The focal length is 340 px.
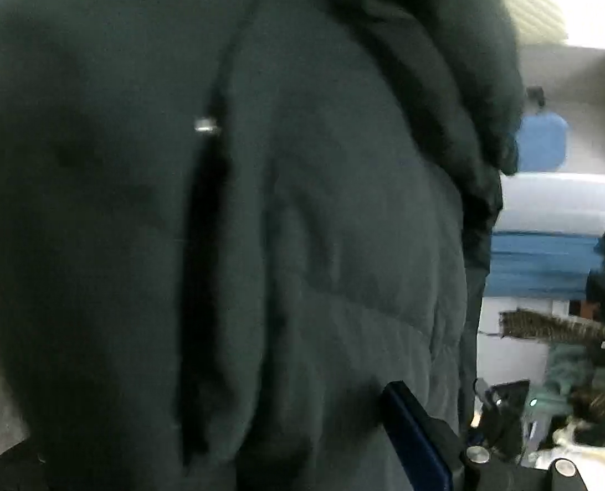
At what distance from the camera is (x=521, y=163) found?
123.0 cm

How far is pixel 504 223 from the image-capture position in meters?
1.861

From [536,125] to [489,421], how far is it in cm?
113.2

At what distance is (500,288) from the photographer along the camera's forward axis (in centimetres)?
194.2

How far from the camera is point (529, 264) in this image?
182.9cm

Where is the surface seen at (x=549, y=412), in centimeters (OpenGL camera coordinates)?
(126.9, -76.0, -122.8)

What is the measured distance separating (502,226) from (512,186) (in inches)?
21.78

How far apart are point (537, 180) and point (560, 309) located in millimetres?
966

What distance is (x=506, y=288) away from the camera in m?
1.917

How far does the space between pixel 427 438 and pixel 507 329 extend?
1490mm

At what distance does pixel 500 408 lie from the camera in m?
0.304

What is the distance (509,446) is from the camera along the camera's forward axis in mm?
295

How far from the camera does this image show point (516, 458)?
0.962 ft

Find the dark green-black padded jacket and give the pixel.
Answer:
(216, 252)

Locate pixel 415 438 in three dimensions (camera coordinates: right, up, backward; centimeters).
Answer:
(3.5, -5.5, -8.5)
